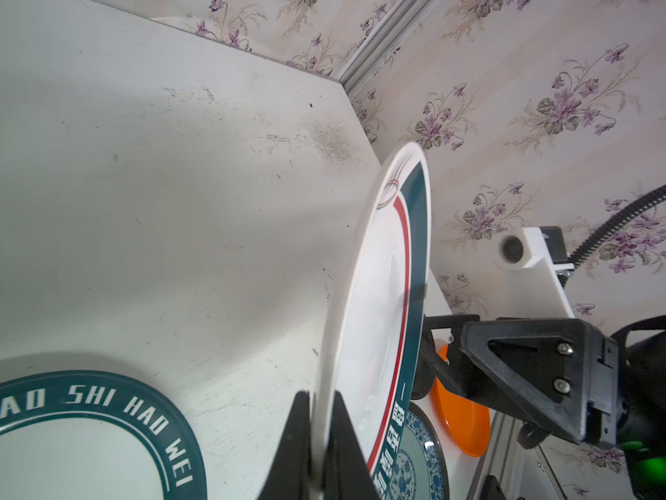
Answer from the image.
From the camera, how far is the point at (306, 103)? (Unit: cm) 50.0 cm
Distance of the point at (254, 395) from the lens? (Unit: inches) 10.1 in
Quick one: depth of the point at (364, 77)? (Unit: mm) 668 mm
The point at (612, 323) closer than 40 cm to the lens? Nope
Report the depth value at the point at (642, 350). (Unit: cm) 21.4 cm
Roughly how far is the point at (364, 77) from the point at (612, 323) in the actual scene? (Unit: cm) 66.9 cm
